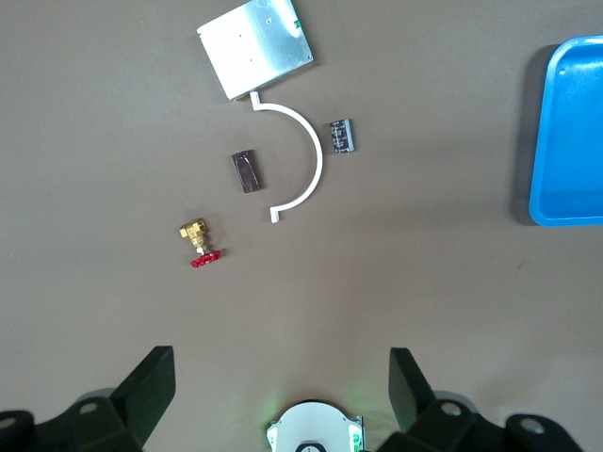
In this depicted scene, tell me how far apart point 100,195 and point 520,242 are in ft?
2.30

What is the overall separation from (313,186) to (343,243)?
0.376 ft

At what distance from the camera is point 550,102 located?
50.1 centimetres

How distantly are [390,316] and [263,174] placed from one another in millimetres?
335

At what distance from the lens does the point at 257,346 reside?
2.233 ft

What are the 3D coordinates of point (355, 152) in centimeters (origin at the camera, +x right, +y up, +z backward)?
(7.9, 12.1, -56.5)

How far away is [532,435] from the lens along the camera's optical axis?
0.301 ft

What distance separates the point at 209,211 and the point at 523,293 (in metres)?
0.56

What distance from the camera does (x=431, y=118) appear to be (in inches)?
21.47

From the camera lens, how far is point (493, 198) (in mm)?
579

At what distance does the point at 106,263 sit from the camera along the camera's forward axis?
63.8 cm

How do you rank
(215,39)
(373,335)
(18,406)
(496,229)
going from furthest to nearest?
(18,406)
(373,335)
(496,229)
(215,39)

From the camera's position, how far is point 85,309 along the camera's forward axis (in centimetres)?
66.9

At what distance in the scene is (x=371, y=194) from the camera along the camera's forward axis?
1.917 feet

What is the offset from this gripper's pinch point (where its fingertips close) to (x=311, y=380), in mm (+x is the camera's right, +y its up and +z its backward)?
(24, -228, -537)

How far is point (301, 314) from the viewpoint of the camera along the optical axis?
65.7 centimetres

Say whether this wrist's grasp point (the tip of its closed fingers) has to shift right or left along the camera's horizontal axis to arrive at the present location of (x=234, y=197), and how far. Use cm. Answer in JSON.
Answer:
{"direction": "left", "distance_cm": 10.4}

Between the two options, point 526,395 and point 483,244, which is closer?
point 483,244

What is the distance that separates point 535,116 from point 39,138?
2.517 ft

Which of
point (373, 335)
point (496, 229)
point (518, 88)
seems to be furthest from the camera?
point (373, 335)

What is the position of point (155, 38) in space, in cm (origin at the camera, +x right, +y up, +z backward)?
(-21.5, 27.8, -52.5)

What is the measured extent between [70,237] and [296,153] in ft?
1.37

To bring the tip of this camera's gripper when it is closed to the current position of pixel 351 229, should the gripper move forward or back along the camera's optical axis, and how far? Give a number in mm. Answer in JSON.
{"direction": "forward", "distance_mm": 439}

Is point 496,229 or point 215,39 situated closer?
point 215,39

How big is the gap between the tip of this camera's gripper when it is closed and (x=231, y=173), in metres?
0.46

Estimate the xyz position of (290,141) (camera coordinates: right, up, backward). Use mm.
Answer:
(-21, 136, -564)

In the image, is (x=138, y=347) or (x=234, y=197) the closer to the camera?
(x=234, y=197)
